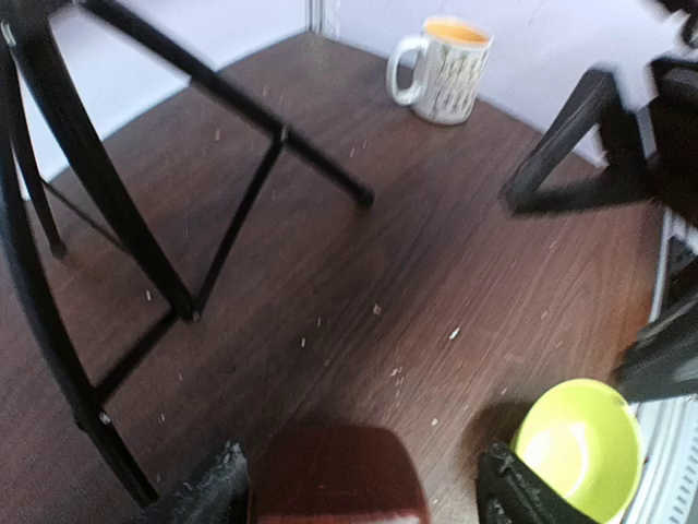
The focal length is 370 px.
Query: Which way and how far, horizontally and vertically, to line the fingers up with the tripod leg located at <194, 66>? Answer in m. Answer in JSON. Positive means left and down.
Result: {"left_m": 0.079, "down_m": -0.116}
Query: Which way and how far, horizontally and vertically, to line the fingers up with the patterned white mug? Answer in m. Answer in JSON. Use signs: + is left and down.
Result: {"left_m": -0.102, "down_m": -0.172}
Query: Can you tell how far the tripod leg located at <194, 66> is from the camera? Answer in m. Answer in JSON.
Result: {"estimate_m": 0.143}
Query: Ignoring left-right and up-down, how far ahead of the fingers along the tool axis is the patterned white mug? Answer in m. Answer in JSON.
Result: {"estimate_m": 0.366}
